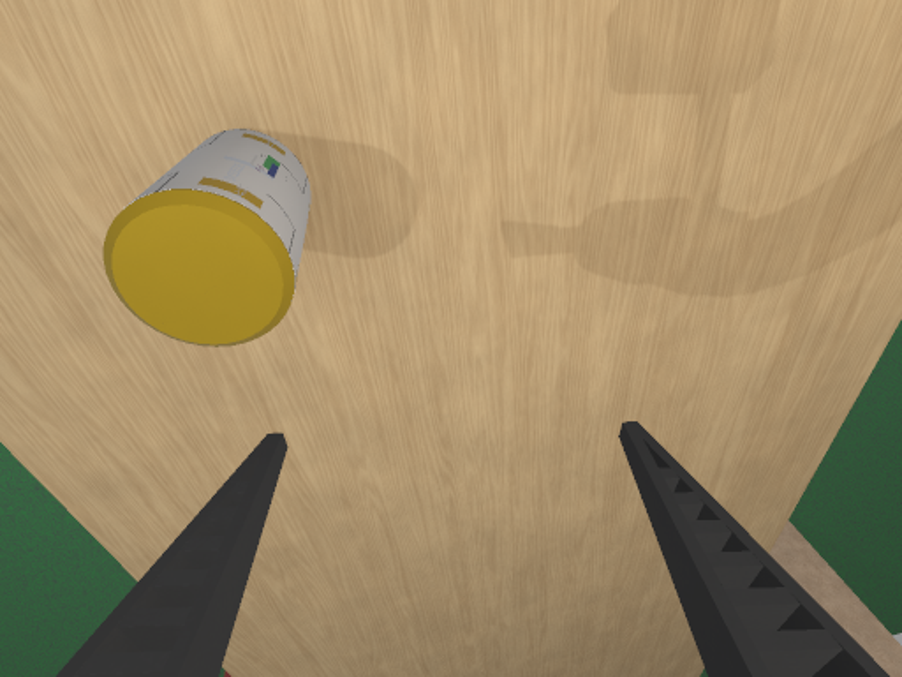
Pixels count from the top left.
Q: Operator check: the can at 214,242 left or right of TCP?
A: Left
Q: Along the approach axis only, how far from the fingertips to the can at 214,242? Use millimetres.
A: 77 mm
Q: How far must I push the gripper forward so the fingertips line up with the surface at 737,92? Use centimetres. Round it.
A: 25 cm
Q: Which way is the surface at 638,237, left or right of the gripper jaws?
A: Right
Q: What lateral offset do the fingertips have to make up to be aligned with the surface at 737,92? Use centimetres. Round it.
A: Right by 19 cm
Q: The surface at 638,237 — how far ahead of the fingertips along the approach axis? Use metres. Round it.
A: 0.24 m
